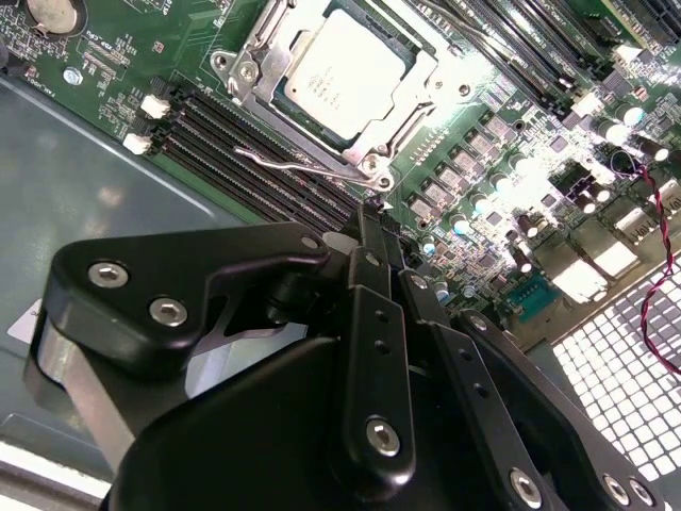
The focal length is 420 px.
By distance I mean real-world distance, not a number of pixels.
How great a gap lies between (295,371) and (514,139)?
0.555 ft

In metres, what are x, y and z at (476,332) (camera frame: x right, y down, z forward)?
(0.037, 0.022, 0.114)

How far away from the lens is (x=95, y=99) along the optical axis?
196mm

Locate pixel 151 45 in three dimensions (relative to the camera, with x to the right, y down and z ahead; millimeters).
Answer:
(-82, -91, 184)

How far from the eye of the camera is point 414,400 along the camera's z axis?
3.39 inches

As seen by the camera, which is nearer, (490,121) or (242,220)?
(490,121)

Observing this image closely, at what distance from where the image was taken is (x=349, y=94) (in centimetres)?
18.4

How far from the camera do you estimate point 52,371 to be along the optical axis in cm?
7.5

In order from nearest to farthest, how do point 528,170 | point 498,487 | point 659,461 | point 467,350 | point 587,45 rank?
point 498,487 → point 467,350 → point 659,461 → point 587,45 → point 528,170

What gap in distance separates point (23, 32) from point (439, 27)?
0.18 metres

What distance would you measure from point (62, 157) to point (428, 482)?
0.717 ft

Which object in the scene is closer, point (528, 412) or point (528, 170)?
point (528, 412)

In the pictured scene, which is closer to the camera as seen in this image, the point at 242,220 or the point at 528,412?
the point at 528,412

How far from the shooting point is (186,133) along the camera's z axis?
0.20 metres

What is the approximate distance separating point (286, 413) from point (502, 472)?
0.117ft

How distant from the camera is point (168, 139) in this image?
0.658ft

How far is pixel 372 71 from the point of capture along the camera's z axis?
0.589ft

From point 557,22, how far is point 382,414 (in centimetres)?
17.8

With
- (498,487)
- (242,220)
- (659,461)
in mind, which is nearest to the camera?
(498,487)

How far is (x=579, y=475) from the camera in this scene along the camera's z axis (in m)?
0.08

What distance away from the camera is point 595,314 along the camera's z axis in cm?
20.7

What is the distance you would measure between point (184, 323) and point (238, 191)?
15.1 cm

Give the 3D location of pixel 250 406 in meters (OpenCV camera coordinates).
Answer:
(-0.014, 0.025, 0.068)
